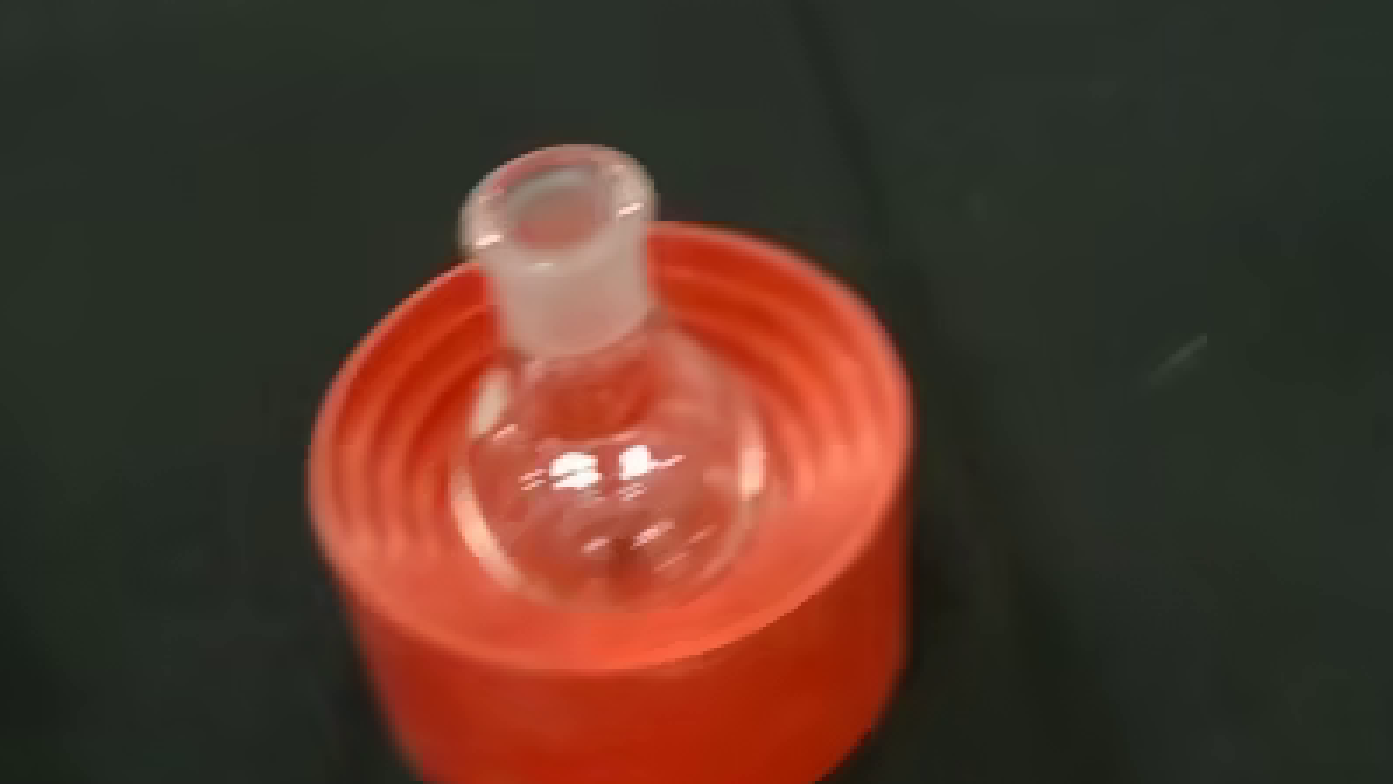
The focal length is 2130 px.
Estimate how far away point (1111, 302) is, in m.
0.405
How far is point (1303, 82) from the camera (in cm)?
43.7
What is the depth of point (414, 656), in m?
0.325
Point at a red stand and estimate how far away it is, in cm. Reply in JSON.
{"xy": [617, 666], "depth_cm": 30.9}
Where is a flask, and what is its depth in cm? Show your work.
Pixel: (600, 425)
Endpoints: (609, 148), (609, 607)
Span in pixels = 607 - 148 = 459 px
Actual span ≈ 7.4 cm
Distance = focal length × actual span / span in pixels = 2130 × 7.4 / 459 = 34.3 cm
